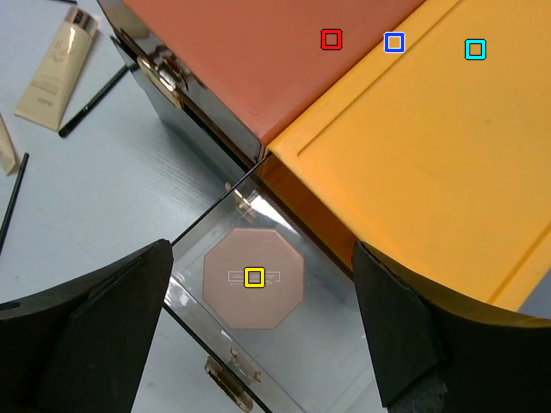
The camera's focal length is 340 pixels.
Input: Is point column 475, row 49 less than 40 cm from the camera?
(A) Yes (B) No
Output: A
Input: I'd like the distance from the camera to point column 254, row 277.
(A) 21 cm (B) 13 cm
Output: A
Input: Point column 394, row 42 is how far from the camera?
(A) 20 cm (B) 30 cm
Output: A
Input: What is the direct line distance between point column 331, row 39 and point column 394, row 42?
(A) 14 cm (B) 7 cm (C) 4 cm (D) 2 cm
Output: C
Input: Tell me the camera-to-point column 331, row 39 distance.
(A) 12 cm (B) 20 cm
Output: B
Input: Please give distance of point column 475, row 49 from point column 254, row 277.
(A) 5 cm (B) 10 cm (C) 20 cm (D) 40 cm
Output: C
